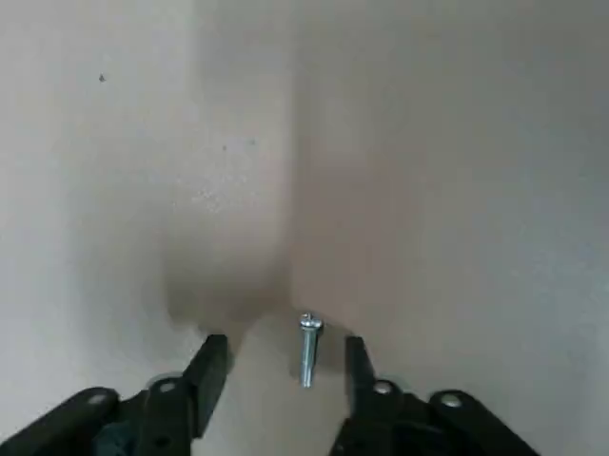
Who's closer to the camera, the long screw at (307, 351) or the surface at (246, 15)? The surface at (246, 15)
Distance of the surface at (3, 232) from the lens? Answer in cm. Roughly 14.1 cm
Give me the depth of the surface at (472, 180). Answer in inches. Roughly 5.5 in
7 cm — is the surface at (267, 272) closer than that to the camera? No
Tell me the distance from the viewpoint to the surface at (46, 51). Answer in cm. Roughly 12.6 cm
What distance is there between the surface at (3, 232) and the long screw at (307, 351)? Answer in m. Roughly 0.128 m
